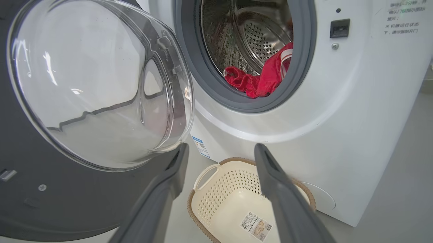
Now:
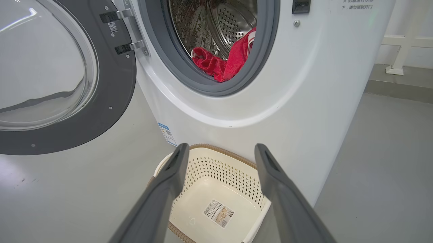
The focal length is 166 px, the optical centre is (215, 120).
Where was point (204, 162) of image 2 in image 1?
[238, 174]
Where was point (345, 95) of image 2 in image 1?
[392, 114]
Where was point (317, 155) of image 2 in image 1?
[362, 172]
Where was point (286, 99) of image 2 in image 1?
[326, 116]
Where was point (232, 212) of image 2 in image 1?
[269, 226]
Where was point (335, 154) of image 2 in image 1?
[382, 172]
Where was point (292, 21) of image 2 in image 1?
[330, 44]
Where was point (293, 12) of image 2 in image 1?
[331, 37]
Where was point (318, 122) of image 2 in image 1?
[362, 139]
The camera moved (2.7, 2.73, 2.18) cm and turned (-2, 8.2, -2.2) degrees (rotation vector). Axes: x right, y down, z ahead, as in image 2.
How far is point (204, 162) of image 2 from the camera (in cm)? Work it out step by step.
Same point in image 1: (238, 174)
Lens distortion: small
Corrected for the turn = (238, 174) rotated by (2, -8.2, 2.2) degrees = (212, 168)
Parallax in x = 212 - 204 = 8 px, too small to triangulate
Estimated depth: about 55.2 cm
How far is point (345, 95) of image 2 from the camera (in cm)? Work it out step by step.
Same point in image 1: (392, 114)
Lens distortion: too large to triangulate
Estimated depth: about 22.4 cm
